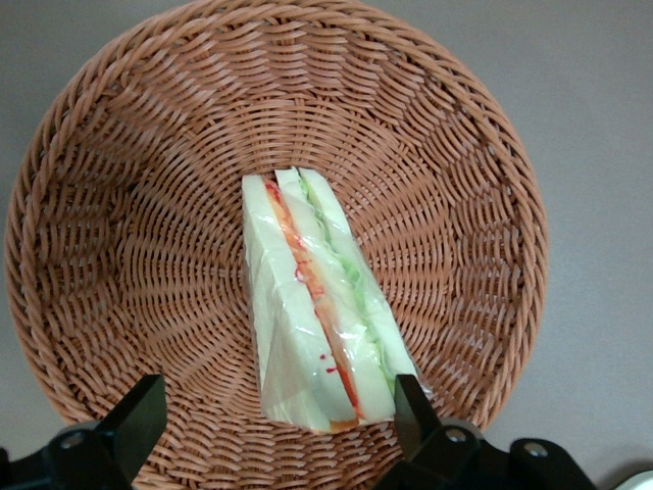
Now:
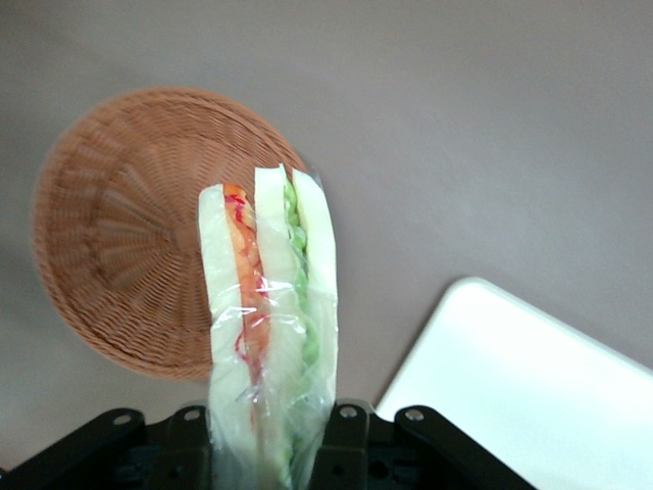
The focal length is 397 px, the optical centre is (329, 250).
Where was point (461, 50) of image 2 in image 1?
out of view
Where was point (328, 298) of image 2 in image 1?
moved
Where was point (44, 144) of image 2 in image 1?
[94, 25]
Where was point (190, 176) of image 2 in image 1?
[326, 171]
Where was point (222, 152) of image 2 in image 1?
[395, 154]
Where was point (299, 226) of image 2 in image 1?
moved
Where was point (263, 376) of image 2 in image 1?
moved
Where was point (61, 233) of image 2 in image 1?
[75, 191]
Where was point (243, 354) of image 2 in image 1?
moved
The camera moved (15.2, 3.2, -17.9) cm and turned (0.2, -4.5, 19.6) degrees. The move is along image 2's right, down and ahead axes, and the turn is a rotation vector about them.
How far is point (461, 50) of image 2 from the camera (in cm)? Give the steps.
Same point in image 1: out of view, so can't triangulate
Depth by eye ≈ 41.8 cm
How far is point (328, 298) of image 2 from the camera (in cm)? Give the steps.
Same point in image 1: it moved, so can't triangulate
Depth by eye ≈ 14.2 cm
